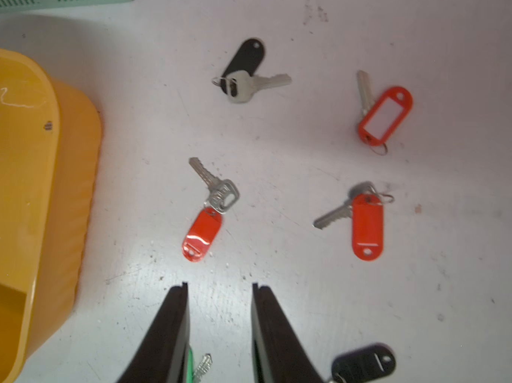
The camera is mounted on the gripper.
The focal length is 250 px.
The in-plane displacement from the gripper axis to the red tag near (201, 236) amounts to 1 inch to the left and 3 inches down.
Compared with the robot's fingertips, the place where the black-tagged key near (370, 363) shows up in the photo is lower.
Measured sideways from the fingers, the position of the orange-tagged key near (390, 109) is 5 inches to the right.
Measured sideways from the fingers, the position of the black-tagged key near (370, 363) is 5 inches to the right.
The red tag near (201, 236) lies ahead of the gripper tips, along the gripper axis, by 4 inches.
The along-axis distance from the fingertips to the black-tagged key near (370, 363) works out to 2 inches.
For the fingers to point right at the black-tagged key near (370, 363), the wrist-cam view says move down.
